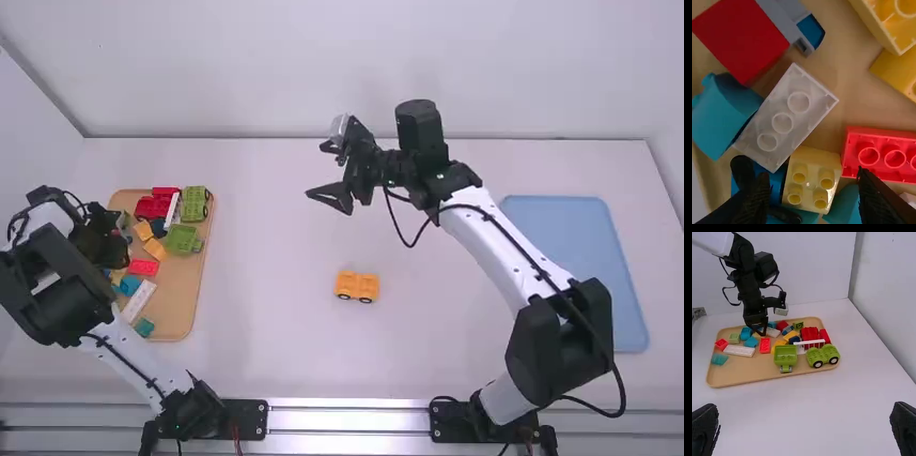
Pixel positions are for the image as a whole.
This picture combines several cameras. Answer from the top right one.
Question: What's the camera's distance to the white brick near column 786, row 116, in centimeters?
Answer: Roughly 10.7 centimeters from the viewpoint.

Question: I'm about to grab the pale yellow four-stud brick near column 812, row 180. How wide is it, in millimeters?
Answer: Probably around 32 millimeters.

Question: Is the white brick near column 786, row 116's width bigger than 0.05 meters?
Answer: no

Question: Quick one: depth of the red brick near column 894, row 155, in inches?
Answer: It's about 4.6 inches away.

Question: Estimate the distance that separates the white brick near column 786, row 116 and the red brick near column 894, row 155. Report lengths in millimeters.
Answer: 73 millimeters or so.

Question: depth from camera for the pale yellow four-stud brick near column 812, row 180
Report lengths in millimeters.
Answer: Close to 114 millimeters.

